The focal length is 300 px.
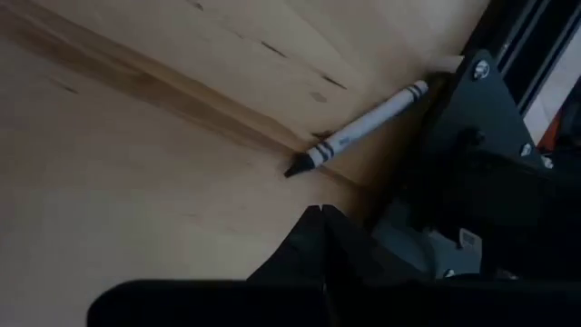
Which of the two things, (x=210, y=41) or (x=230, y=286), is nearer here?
(x=230, y=286)

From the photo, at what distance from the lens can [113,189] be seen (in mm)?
94

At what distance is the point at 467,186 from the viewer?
5.44 inches

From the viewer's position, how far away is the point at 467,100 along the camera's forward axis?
14.2 cm

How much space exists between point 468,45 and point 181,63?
14.8cm

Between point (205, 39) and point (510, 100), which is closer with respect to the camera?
point (205, 39)

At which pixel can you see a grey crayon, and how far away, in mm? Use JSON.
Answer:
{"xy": [358, 134], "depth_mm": 133}

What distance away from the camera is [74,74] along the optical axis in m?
0.079

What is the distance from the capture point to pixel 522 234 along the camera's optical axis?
125 millimetres

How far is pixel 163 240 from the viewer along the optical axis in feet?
0.355

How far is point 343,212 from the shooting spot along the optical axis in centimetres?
15.4

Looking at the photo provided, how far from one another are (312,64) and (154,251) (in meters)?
0.092

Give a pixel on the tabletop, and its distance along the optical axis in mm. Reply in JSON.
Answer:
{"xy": [136, 200], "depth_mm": 98}

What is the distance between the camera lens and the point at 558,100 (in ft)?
0.678

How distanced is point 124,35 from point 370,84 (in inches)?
3.80

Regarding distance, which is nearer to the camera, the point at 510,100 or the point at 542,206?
the point at 542,206

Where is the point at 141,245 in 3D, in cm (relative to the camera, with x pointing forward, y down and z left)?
(10.4, 2.9, 5.5)

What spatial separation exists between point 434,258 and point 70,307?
17.9 cm

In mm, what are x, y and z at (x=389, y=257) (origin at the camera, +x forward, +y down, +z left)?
(66, 21, -21)
